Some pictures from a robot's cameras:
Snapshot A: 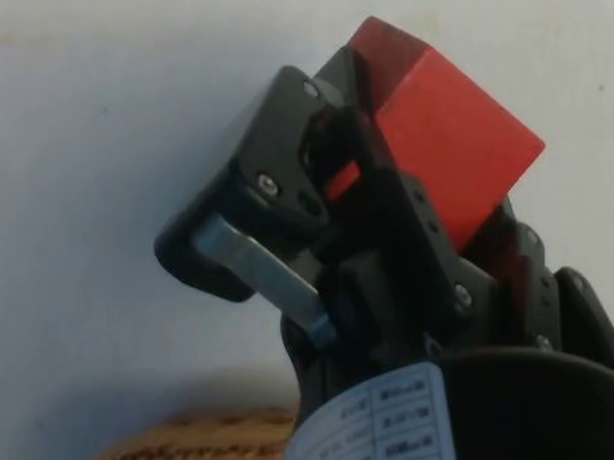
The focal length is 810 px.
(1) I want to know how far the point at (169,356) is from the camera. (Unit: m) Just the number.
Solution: 0.394
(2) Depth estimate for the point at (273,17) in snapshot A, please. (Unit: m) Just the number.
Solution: 0.347
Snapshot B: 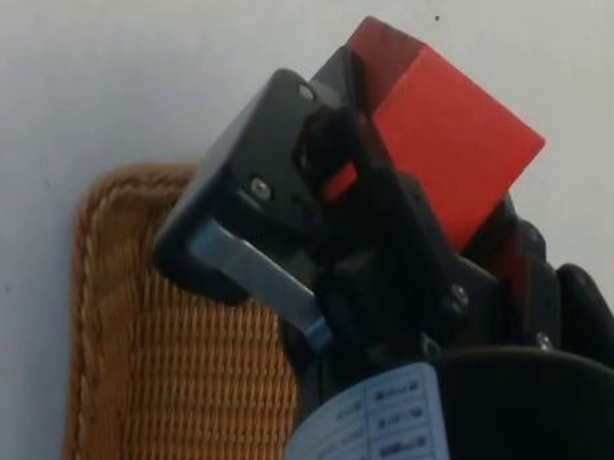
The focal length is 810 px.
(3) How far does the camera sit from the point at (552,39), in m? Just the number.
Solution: 0.474
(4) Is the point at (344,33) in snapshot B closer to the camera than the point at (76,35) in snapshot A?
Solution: nope
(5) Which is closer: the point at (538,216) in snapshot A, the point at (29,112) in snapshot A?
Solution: point at (29,112) in snapshot A
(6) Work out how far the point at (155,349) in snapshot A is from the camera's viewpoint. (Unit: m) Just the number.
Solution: 0.391
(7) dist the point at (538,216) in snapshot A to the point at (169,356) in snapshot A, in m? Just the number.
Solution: 0.198
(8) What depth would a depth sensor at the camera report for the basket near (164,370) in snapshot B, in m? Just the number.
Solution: 0.492
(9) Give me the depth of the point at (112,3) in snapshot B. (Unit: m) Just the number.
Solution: 0.424
